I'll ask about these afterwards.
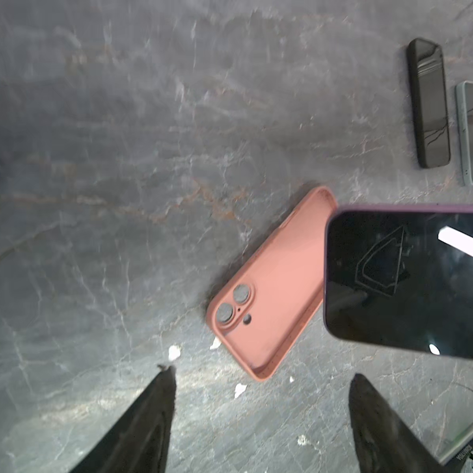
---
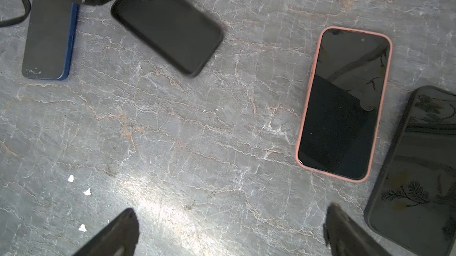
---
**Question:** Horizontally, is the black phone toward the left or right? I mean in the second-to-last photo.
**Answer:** Right

